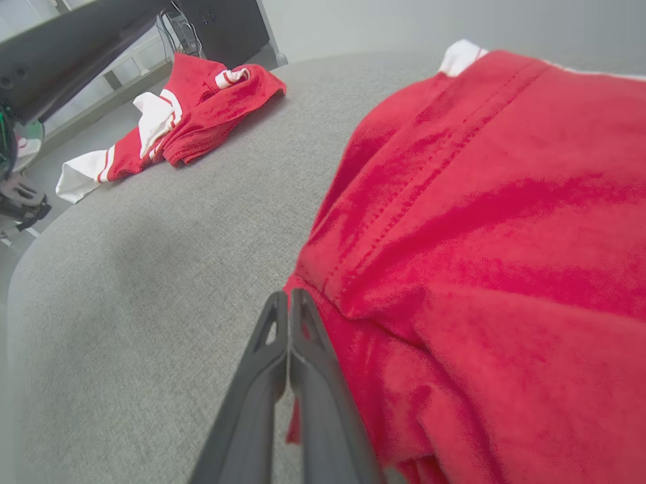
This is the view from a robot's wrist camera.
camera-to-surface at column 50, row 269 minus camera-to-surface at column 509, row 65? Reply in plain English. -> Close to 15.4 centimeters.
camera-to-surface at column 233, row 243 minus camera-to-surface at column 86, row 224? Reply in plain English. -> Close to -11.0 centimeters.
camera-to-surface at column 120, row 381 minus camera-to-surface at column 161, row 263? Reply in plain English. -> Close to -5.6 centimeters.
